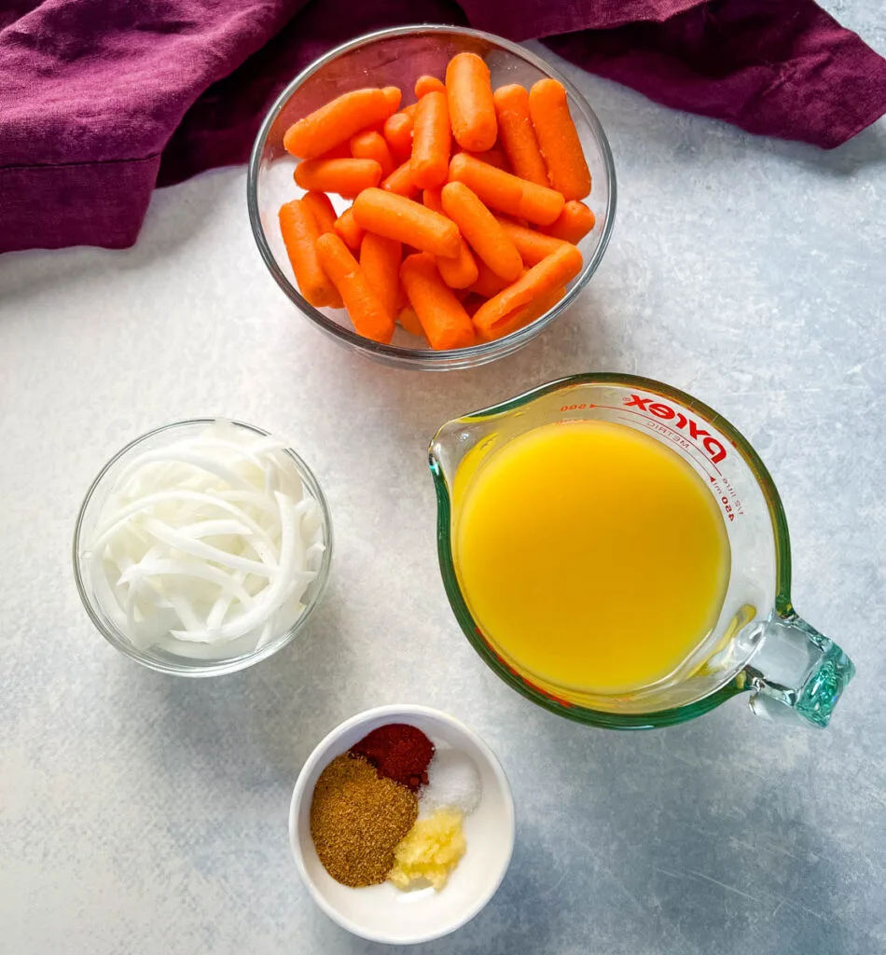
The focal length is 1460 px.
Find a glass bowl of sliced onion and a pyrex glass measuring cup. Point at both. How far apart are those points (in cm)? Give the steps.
Glass bowl of sliced onion: pixel (203, 546), depth ≈ 54.2 cm
Pyrex glass measuring cup: pixel (754, 580), depth ≈ 52.7 cm
Gap in the image plane ≈ 20.2 cm
Depth gap = 54.2 − 52.7 = 1.5 cm
Total distance = √(gap in the image plane² + depth gap²) = √(20.2² + 1.5²) = 20.3 cm
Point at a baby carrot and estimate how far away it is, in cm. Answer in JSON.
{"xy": [560, 138], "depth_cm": 56.7}
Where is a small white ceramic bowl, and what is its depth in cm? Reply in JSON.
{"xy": [387, 899], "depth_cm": 55.4}
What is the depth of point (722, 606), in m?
0.535
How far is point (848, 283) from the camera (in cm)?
61.6
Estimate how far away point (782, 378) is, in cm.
60.9
